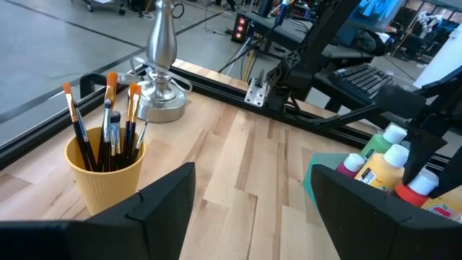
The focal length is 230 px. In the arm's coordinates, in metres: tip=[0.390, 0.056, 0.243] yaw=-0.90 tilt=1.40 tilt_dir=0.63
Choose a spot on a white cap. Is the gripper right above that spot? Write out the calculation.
White cap: at (426, 180)
Spot straight below the gripper: below the picture
Gap right in the picture: about 0.236 m
Gap up in the picture: about 0.120 m
Picture right, in the arm's axes = (cos(yaw), sin(yaw)) = (cos(-0.90), sin(-0.90)) = (0.622, -0.783)
Picture up, in the arm's axes = (-sin(yaw), cos(yaw)) = (0.783, 0.622)
Move = gap right * picture right + gap up * picture up = 0.236 * (0.622, -0.783) + 0.120 * (0.783, 0.622) = (0.241, -0.110) m
New position = tip + move = (0.390, 0.056) + (0.241, -0.110) = (0.631, -0.054) m
Distance to move = sqrt(0.241^2 + (-0.110)^2) = 0.265 m
Lined up (within 0.02 m)? 0.265 >= 0.02, so no
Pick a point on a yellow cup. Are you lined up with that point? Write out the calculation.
Yellow cup: at (106, 188)
Spot straight below the gripper: below the picture
Gap right in the picture: about -0.115 m
Gap up in the picture: about 0.101 m
Picture right, in the arm's axes = (cos(yaw), sin(yaw)) = (cos(-0.90), sin(-0.90)) = (0.622, -0.783)
Picture up, in the arm's axes = (-sin(yaw), cos(yaw)) = (0.783, 0.622)
Move = gap right * picture right + gap up * picture up = -0.115 * (0.622, -0.783) + 0.101 * (0.783, 0.622) = (0.008, 0.153) m
New position = tip + move = (0.390, 0.056) + (0.008, 0.153) = (0.398, 0.209) m
Distance to move = sqrt(0.008^2 + 0.153^2) = 0.153 m
Lined up (within 0.02 m)? 0.153 >= 0.02, so no
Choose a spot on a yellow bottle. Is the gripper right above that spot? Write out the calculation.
Yellow bottle: at (380, 173)
Spot straight below the gripper: below the picture
Gap right in the picture: about 0.231 m
Gap up in the picture: about 0.173 m
Picture right, in the arm's axes = (cos(yaw), sin(yaw)) = (cos(-0.90), sin(-0.90)) = (0.622, -0.783)
Picture up, in the arm's axes = (-sin(yaw), cos(yaw)) = (0.783, 0.622)
Move = gap right * picture right + gap up * picture up = 0.231 * (0.622, -0.783) + 0.173 * (0.783, 0.622) = (0.279, -0.073) m
New position = tip + move = (0.390, 0.056) + (0.279, -0.073) = (0.669, -0.017) m
Distance to move = sqrt(0.279^2 + (-0.073)^2) = 0.288 m
Lined up (within 0.02 m)? 0.288 >= 0.02, so no
